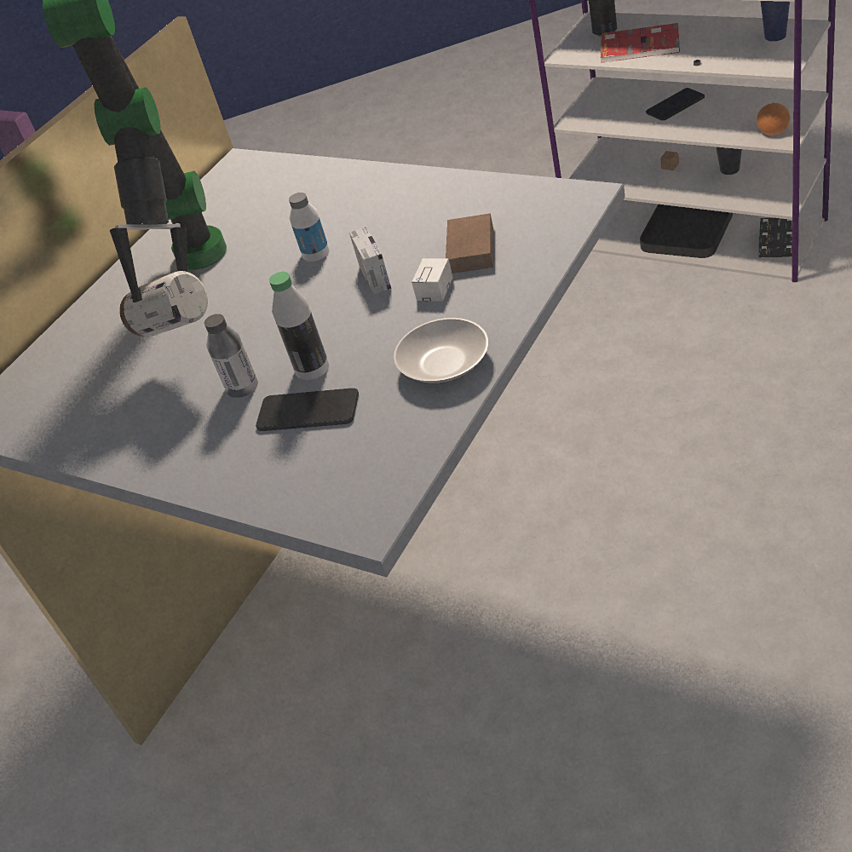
Operator: Give me the depth of the bowl seen at (440, 350).
(A) 9.0 ft
(B) 5.6 ft
Robot: (B) 5.6 ft
Operator: whether the spot at pixel (500, 406) is farther from the viewer than the bottle seen at (297, 329)
(A) No
(B) Yes
Robot: (B) Yes
Operator: depth from camera for the box seen at (432, 279)
(A) 2.4 ft
(B) 3.7 ft
(C) 5.8 ft
(D) 9.0 ft
Robot: (C) 5.8 ft
